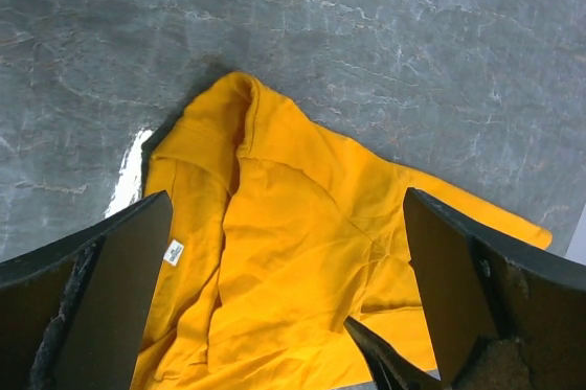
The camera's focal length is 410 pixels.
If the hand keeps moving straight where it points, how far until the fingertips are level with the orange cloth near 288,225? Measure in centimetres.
7.7 cm
